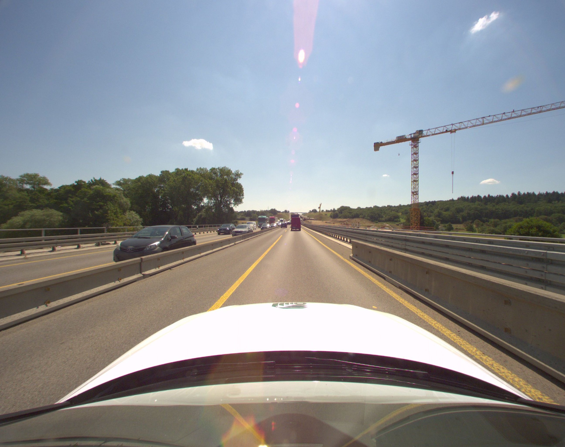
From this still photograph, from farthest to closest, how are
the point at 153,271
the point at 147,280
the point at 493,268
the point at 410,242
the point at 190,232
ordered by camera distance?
1. the point at 190,232
2. the point at 410,242
3. the point at 153,271
4. the point at 147,280
5. the point at 493,268

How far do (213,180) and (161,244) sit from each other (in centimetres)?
7337

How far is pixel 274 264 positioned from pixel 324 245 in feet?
22.7

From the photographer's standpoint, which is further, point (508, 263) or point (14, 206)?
point (14, 206)

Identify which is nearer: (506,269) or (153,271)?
(506,269)

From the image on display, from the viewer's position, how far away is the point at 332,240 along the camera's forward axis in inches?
708

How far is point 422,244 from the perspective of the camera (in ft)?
20.6

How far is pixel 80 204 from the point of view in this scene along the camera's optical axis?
56.0 metres

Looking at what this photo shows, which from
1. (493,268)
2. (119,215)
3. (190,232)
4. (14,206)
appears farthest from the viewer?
(14,206)

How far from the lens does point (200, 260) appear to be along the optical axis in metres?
9.04

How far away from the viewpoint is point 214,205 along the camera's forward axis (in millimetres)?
73046

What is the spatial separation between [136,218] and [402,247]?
255ft

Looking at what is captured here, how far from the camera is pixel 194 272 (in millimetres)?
6640

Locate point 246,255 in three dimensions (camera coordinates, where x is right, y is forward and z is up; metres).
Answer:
(-1.93, 10.20, -1.58)

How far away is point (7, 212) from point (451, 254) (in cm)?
11884

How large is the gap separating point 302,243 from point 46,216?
218 ft

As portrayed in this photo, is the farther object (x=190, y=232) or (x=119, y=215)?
(x=119, y=215)

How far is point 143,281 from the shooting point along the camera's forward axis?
5771 millimetres

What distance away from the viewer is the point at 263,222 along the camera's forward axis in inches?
2565

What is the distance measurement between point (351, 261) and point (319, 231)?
2622 cm

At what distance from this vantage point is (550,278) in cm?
316

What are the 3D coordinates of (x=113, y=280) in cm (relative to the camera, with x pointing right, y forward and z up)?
(-416, 509, -138)

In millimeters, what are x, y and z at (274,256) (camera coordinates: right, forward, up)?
(-543, 9812, -1559)
